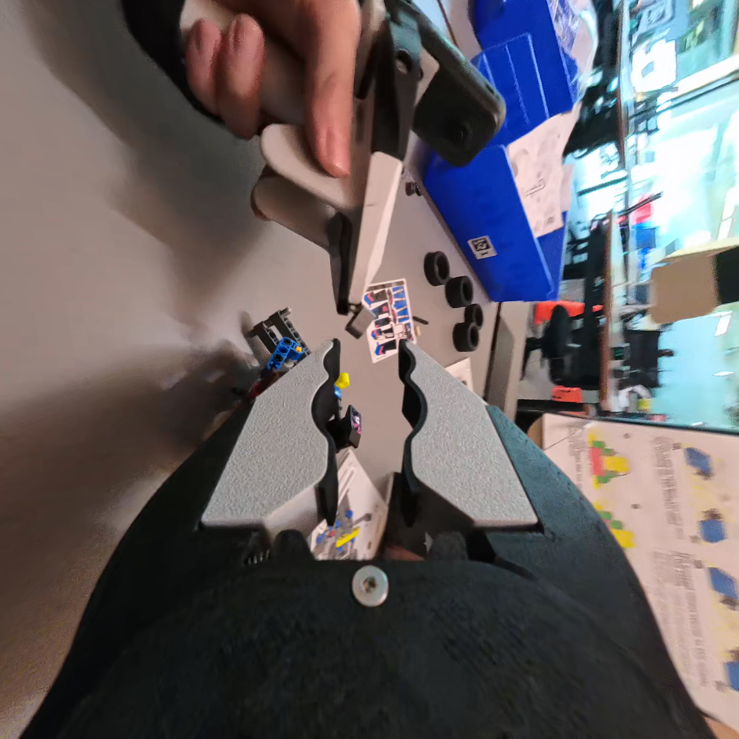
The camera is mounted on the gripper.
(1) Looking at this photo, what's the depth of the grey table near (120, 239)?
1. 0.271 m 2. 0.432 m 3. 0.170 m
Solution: 3
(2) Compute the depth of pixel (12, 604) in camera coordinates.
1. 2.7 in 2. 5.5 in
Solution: 2
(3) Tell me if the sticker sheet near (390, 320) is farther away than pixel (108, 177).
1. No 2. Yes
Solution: 2
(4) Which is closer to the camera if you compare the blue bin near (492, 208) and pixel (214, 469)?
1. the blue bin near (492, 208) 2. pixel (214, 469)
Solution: 2
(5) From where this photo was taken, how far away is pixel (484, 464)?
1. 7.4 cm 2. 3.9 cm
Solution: 1
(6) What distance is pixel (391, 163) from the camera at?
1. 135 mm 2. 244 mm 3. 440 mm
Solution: 1
